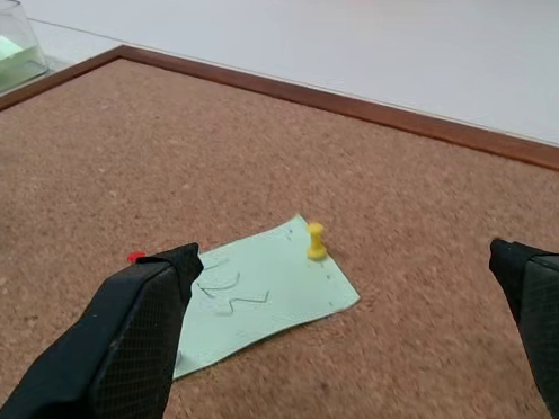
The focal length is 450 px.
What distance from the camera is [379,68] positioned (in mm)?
318

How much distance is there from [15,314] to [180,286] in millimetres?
112

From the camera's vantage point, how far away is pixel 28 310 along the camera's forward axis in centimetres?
16.8

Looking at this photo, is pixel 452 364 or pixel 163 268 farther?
pixel 452 364

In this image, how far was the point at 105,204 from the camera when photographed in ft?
0.702

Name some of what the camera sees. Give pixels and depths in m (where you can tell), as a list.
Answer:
- red pushpin [135,257]
- yellow pushpin [318,240]: 0.170 m

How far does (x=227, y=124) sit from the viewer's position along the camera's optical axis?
0.261 m

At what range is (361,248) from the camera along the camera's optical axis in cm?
17.5

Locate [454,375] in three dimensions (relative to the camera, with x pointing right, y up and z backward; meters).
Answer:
(0.053, -0.050, -0.129)

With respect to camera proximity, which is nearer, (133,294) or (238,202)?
(133,294)

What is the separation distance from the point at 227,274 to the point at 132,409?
0.104 metres

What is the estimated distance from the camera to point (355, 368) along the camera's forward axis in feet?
0.441

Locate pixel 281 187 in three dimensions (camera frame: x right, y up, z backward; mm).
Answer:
(1, 10, -210)

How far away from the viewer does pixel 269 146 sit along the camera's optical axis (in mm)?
238

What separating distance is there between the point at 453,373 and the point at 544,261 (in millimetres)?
63

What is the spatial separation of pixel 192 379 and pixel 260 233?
0.218 feet

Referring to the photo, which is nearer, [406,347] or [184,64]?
[406,347]

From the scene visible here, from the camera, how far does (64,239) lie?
197 millimetres
